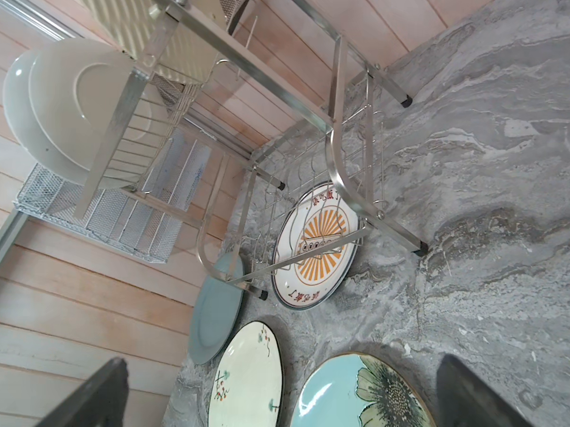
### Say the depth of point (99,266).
0.783 m

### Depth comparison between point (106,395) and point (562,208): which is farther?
Point (562,208)

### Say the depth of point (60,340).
0.721 m

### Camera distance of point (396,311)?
0.368 m

